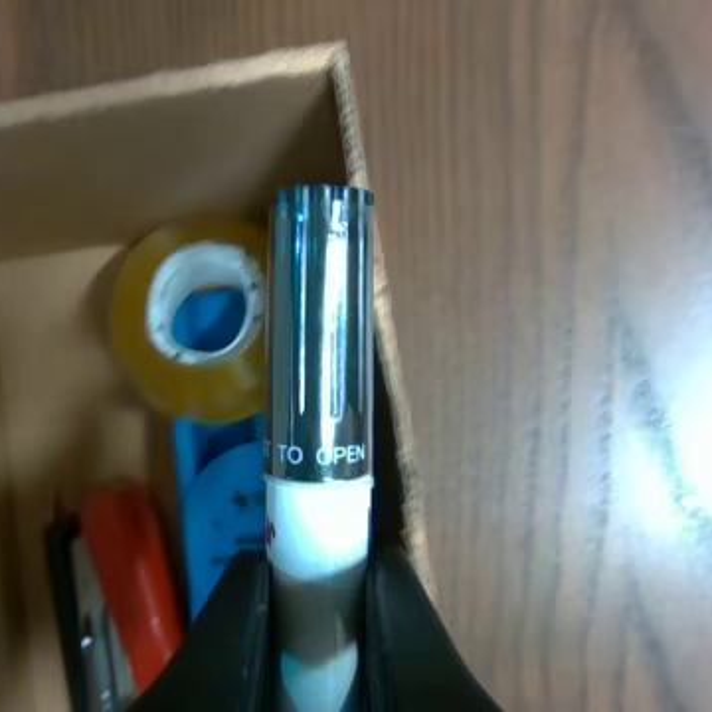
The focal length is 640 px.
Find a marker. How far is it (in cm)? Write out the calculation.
Pixel: (317, 447)
Endpoints: (266, 448), (370, 448)
Size in the image = 370 - 266 = 104 px
Actual size: about 1.3 cm
Distance = focal length * actual size / size in the image = 640 * 1.3 / 104 = 8.0 cm
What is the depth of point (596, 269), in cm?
19.2
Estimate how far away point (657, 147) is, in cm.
19.0
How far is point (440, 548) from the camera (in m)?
0.199
